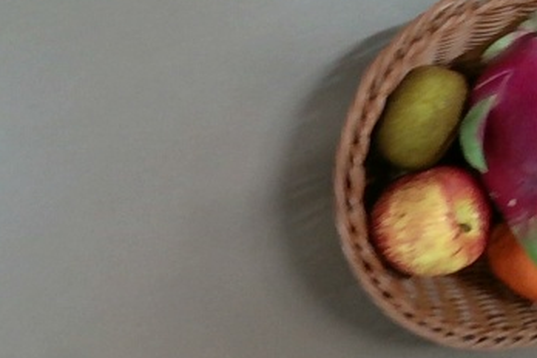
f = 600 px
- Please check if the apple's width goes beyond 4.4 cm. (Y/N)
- Y
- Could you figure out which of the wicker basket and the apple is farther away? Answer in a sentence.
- The wicker basket is the farther one.
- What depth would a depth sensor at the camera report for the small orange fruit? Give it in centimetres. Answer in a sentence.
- It's about 41.0 cm away.
